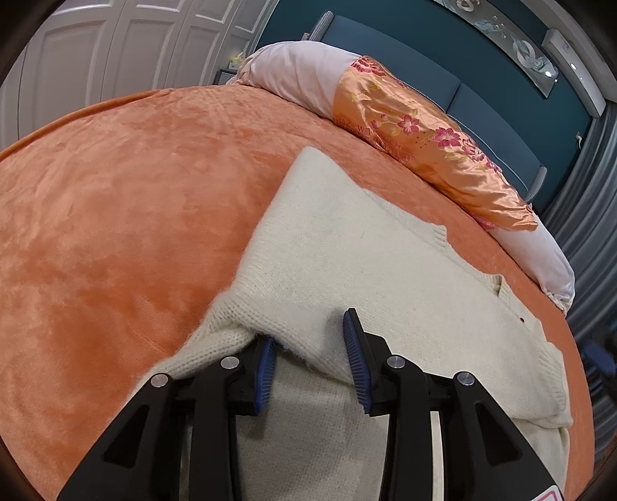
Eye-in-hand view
**Question:** For this image, is the surface at (122, 326) less than 3 centimetres away from the camera?
**Answer:** no

**Question:** distance camera the surface at (145, 169)
Measure in centimetres.
**Answer:** 14.5 centimetres

**Question:** Say the depth of the surface at (341, 197). Measure in centimetres.
**Answer:** 18.4 centimetres

**Question:** How far away does the surface at (495, 159) sit from the point where this was shot? Measure in centimetres.
**Answer:** 115.2 centimetres

**Question:** Please determine how far apart the surface at (341, 197) and the surface at (495, 159) are. Measure in centimetres.
**Answer:** 169.6 centimetres

**Question:** In this picture, how far from the camera is the surface at (262, 364)? Measure in centimetres.
**Answer:** 7.7 centimetres

